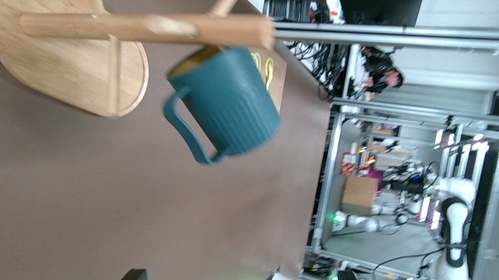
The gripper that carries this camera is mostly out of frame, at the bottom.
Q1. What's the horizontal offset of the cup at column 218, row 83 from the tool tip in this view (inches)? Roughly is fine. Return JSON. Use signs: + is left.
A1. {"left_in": 1}

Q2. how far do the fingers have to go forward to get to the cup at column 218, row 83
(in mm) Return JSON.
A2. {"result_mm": 119}

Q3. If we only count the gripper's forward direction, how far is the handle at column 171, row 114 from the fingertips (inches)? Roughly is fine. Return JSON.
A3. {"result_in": 5}

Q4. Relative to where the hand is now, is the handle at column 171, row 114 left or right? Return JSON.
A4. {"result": "left"}

